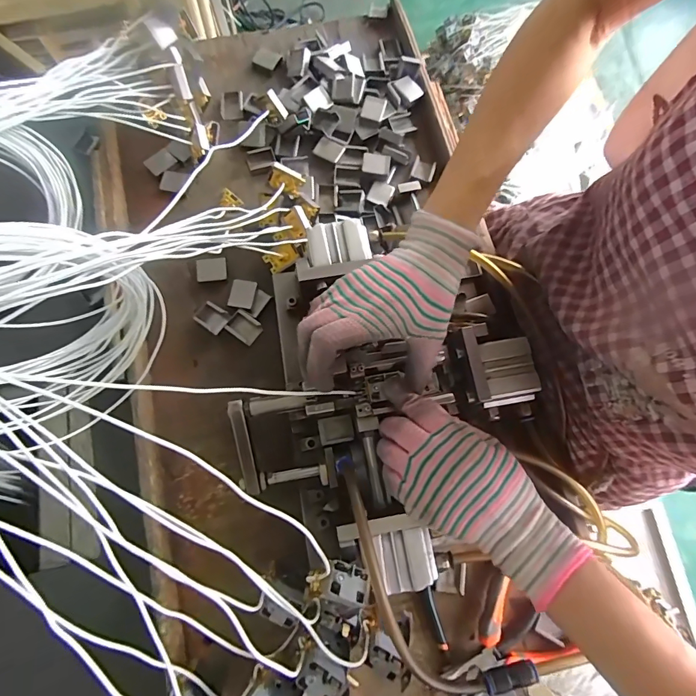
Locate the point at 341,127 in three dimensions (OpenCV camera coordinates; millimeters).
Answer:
(-8, -268, 485)

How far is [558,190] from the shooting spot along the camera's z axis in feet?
4.269

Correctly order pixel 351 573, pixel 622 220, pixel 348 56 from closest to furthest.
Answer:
pixel 622 220 → pixel 351 573 → pixel 348 56

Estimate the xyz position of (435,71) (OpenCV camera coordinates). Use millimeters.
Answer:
(225, -713, 1030)

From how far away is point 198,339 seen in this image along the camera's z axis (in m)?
0.425

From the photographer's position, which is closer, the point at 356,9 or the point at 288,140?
the point at 288,140

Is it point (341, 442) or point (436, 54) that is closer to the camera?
point (341, 442)

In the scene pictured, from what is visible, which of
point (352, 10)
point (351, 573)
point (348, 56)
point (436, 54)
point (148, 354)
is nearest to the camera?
point (351, 573)

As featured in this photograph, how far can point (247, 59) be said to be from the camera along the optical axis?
520mm

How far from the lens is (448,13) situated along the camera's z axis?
5.133 feet

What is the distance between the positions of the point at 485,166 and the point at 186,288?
326mm

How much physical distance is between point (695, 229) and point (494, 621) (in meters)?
0.352

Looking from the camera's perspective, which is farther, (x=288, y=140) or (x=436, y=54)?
(x=436, y=54)

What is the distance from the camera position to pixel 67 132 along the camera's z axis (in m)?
0.471

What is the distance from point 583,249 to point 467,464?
20.5 centimetres

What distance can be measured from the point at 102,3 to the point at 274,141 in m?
0.598

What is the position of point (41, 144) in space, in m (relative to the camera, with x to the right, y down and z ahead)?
(-0.305, -0.202, 0.397)

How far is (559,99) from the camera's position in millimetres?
320

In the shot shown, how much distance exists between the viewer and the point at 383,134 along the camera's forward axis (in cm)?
47.4

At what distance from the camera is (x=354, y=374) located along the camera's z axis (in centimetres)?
34.5

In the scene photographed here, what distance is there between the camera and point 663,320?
0.234 meters

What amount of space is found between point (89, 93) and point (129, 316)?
23.3cm

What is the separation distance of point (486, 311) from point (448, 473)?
21.0 cm
